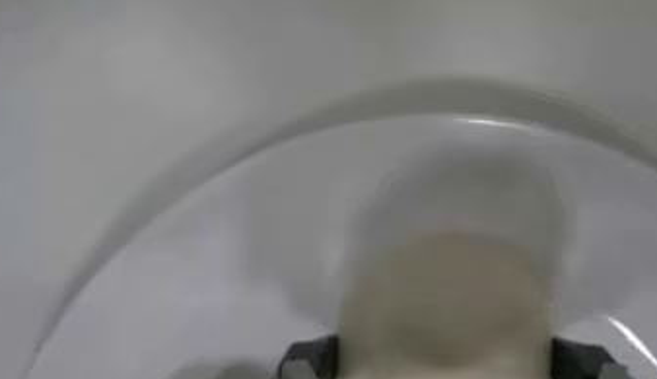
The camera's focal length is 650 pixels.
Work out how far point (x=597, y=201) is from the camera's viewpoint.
23.2cm

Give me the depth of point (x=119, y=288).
23.7cm

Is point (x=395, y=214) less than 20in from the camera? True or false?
true

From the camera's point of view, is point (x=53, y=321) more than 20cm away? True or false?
true

